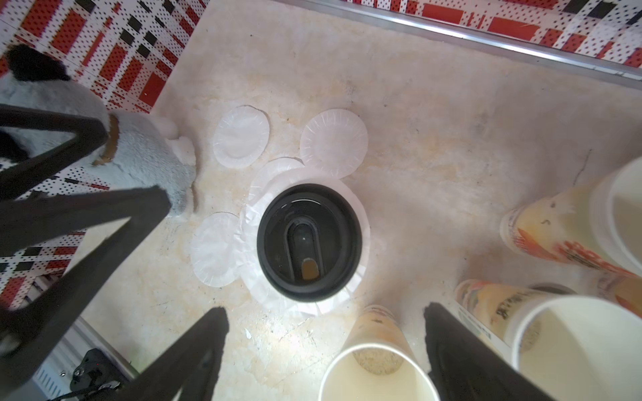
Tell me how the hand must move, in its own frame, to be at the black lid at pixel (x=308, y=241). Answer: In the gripper's own frame, the offset from the fingertips to the black lid at pixel (x=308, y=241) is 1.2 cm to the left, 2.0 cm down and 8.1 cm forward.
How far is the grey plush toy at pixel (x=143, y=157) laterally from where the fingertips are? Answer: For the grey plush toy at pixel (x=143, y=157): 28.2 cm to the left.
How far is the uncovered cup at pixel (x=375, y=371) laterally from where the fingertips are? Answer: For the uncovered cup at pixel (x=375, y=371): 6.2 cm to the right.
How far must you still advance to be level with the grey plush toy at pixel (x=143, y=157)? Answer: 27.3 cm forward.
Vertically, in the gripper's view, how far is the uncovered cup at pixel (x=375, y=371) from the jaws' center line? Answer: Estimate: 21.0 cm down.
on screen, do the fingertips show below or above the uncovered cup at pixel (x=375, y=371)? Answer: In the frame, the fingertips are above the uncovered cup at pixel (x=375, y=371).
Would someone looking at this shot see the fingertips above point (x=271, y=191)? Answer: No.
